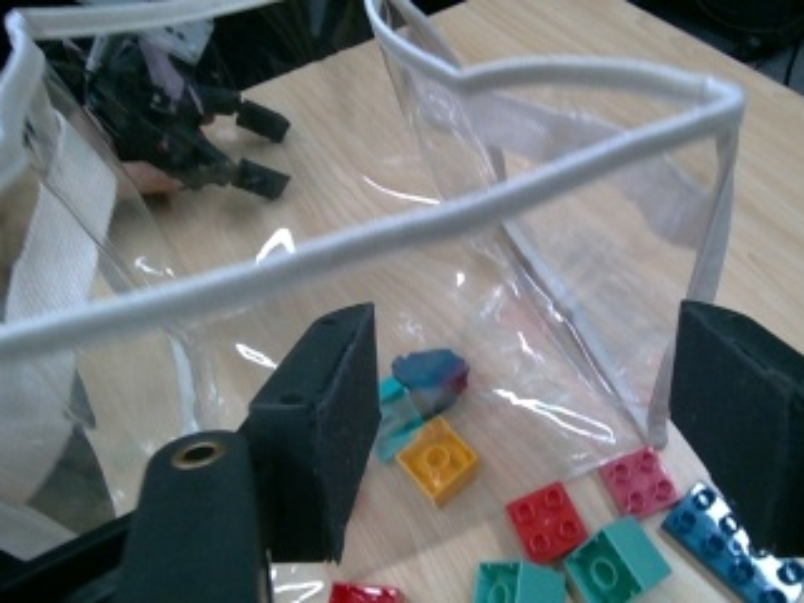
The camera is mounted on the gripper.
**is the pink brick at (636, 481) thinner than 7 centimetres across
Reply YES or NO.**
YES

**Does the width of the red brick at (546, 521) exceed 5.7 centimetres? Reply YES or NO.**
NO

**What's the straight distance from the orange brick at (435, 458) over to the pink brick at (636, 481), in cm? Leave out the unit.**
10.6

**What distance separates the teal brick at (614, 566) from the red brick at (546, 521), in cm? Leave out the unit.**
3.7

